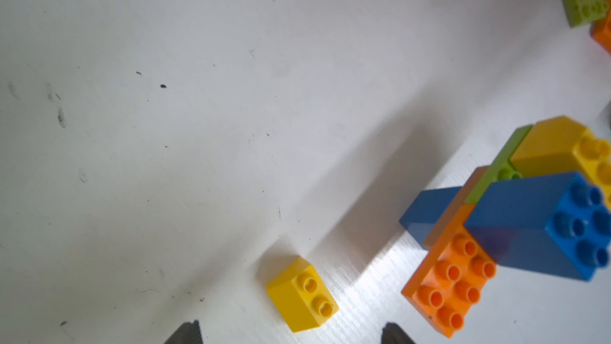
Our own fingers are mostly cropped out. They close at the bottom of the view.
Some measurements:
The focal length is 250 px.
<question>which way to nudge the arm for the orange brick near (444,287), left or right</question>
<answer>Right, I think.</answer>
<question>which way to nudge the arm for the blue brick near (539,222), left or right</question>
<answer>Right, I think.</answer>
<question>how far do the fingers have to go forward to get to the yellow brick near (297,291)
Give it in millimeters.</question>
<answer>About 45 mm along the axis.</answer>
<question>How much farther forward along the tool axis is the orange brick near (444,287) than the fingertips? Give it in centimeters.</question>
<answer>3.6 cm forward.</answer>
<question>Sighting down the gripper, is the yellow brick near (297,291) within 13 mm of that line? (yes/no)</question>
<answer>No.</answer>
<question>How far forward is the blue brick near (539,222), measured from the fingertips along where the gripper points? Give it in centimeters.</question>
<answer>Close to 2.6 cm.</answer>
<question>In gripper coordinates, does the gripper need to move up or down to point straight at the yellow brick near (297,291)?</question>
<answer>It's down in the gripper's frame.</answer>
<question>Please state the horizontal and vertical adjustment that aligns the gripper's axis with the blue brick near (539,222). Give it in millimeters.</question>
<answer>It's 103 mm right and 31 mm up in the gripper's frame.</answer>
